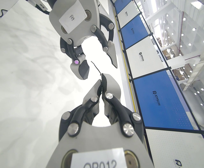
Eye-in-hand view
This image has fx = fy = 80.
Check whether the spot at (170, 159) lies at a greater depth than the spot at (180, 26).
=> no
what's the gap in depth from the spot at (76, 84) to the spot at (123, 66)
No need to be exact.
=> about 2.2 m
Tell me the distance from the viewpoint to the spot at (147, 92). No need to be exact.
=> about 2.1 m
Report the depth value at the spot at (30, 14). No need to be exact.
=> about 0.2 m
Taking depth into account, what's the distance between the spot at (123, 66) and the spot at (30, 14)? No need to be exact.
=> about 2.4 m
